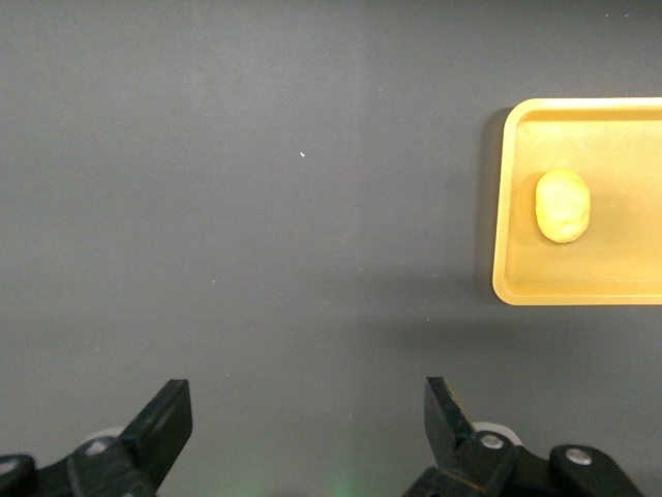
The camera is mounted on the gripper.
**Checking: how far is point x=489, y=121 from my camera right now?**
51.8 cm

**What's the as-the-crow-flies distance from point x=197, y=445 to point x=371, y=443?**
27.3 cm

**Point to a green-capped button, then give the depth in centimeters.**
Green-capped button not found

**At which pixel can you see the tray, and how far away, in centimeters?**
x=504, y=207, 51.4 cm

**Range to the potato?**
48.2 cm

